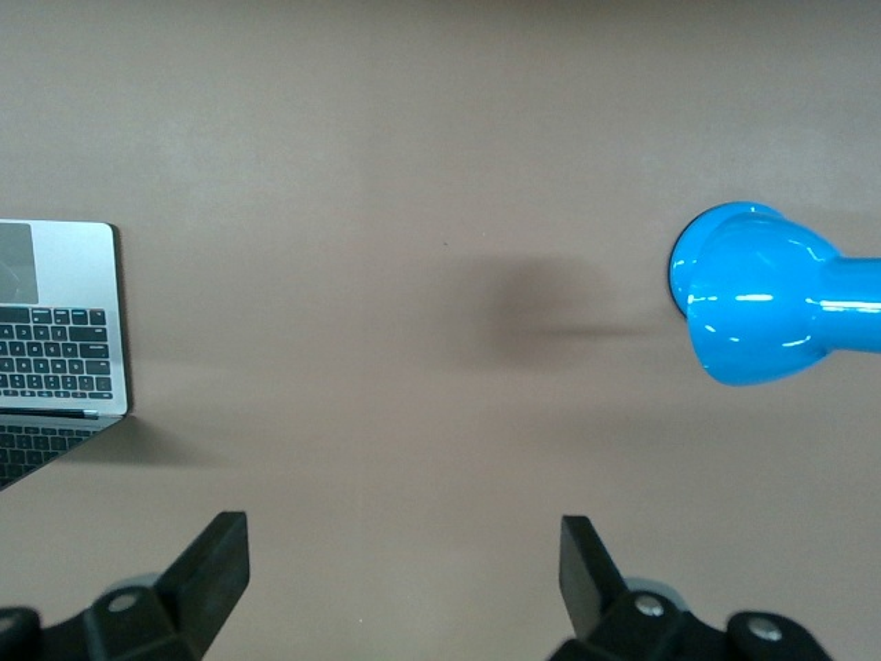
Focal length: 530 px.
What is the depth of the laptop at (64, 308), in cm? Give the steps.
Actual span ≈ 24.0 cm
Endpoints: (64, 221), (64, 453)
Span in pixels = 453 - 221 = 232 px
Depth = focal length * actual span / span in pixels = 530 * 24.0 / 232 = 54.8 cm
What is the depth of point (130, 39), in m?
0.528
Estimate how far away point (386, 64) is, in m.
0.534
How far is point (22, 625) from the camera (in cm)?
9.9
